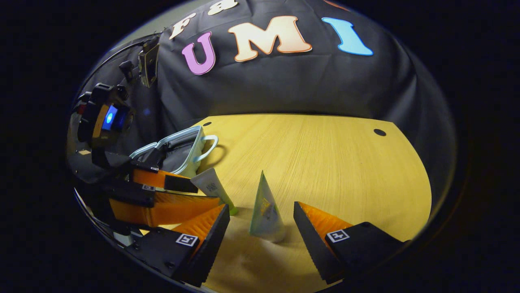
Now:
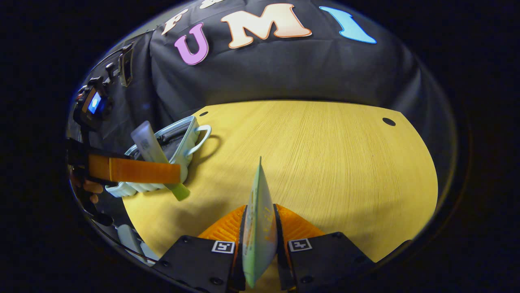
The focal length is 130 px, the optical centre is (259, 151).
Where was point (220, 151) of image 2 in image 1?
[226, 160]
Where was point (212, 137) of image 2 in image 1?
[218, 146]
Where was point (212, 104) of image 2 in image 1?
[215, 115]
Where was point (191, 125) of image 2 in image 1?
[199, 134]
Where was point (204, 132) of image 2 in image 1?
[211, 141]
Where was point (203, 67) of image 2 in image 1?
[209, 78]
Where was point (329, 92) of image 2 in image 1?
[325, 106]
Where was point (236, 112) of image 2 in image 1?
[239, 123]
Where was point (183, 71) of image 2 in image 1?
[189, 81]
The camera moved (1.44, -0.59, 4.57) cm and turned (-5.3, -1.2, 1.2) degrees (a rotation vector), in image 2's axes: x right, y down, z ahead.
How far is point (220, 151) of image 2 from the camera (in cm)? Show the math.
Same point in image 1: (226, 160)
Lens distortion: small
With the camera's turn undone = (226, 160) rotated by (5.3, 1.2, -1.2) degrees = (229, 149)
Disparity in x = 229 - 220 = 9 px, too small to triangulate
Estimated depth ≈ 37.5 cm
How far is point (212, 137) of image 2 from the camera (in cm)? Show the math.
Same point in image 1: (218, 146)
Lens distortion: small
With the camera's turn undone = (218, 146) rotated by (5.3, 1.2, -1.2) degrees = (220, 135)
Disparity in x = 220 - 212 = 8 px, too small to triangulate
Estimated depth ≈ 45.1 cm
